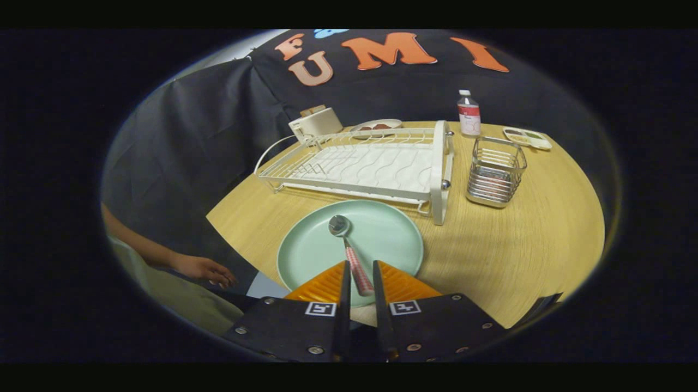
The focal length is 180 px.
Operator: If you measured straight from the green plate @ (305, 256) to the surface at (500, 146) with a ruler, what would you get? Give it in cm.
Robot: 54.8
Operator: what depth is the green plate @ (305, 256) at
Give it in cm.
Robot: 25.0
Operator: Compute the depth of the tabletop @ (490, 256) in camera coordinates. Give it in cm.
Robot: 17.3
